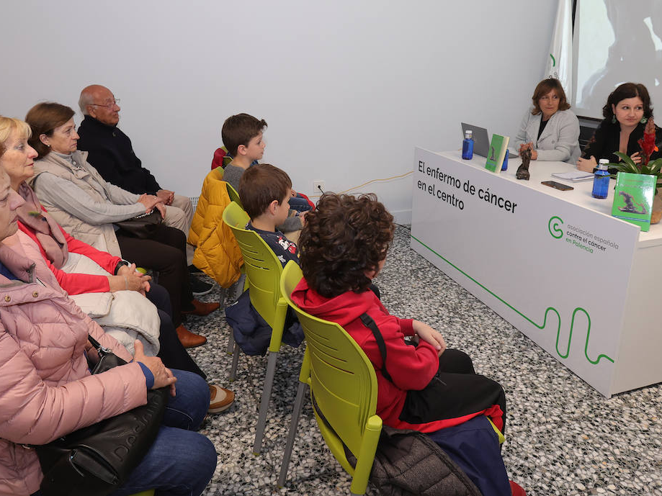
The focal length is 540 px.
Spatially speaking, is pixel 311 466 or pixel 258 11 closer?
pixel 311 466

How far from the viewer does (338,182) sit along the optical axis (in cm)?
457

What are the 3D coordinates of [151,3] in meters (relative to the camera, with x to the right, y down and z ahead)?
(-1.23, -1.68, 3.63)

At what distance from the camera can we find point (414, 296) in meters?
3.33

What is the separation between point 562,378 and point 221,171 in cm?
196

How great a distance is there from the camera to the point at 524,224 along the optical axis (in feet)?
9.34

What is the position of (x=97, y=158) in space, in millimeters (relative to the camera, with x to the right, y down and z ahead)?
(-1425, -549, 3210)

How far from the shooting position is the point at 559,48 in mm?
4796

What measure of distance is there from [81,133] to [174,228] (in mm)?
849

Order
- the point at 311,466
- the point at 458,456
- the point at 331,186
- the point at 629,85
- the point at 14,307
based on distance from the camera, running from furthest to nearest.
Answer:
the point at 331,186 > the point at 629,85 > the point at 311,466 > the point at 458,456 > the point at 14,307

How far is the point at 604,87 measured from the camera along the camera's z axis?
458 centimetres

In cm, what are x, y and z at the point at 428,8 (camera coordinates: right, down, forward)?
(77, -192, 440)

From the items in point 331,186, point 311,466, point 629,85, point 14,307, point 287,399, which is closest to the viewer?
point 14,307

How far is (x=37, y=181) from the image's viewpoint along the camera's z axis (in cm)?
239

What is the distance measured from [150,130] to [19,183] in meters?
1.99

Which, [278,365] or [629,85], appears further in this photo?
[629,85]

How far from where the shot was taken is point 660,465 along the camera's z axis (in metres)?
2.02

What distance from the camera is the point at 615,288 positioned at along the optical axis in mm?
2284

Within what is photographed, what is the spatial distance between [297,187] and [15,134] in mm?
2668

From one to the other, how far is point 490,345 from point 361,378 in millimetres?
1686

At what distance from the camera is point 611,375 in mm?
2364

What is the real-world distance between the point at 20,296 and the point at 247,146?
75.8 inches

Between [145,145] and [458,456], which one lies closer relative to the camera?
[458,456]
